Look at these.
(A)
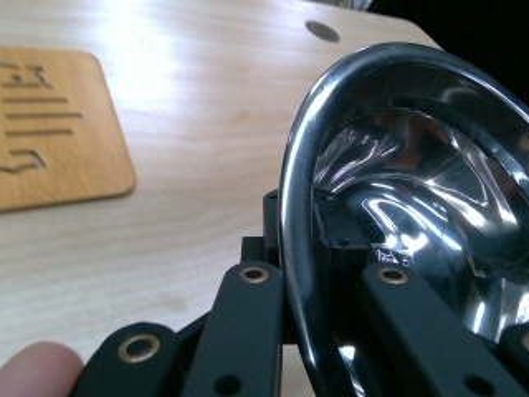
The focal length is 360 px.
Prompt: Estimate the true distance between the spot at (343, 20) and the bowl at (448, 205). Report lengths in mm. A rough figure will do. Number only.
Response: 416

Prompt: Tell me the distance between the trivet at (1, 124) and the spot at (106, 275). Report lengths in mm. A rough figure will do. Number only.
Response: 116

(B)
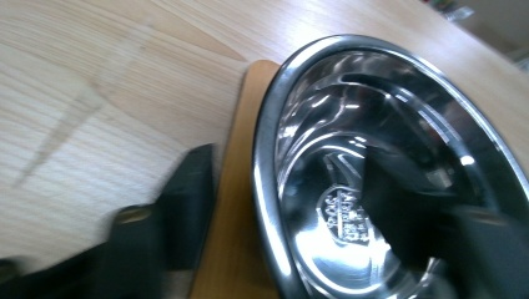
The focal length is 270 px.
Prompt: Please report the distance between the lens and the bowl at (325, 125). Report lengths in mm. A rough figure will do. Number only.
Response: 118

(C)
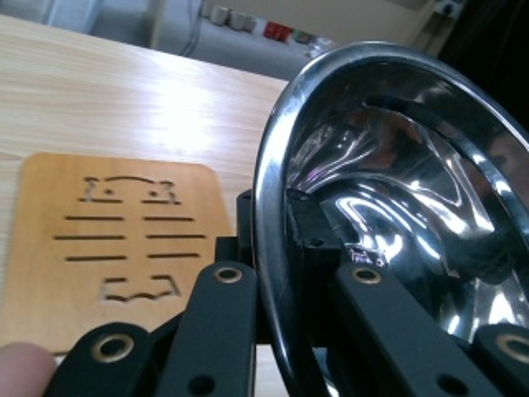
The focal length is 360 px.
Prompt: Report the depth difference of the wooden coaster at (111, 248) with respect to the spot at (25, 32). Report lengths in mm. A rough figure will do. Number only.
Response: -114

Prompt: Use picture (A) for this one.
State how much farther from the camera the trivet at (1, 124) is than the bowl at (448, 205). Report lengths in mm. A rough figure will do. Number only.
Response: 32

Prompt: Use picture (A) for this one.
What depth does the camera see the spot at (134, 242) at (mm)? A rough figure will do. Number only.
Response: 198

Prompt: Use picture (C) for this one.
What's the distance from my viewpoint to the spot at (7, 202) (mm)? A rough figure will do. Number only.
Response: 215

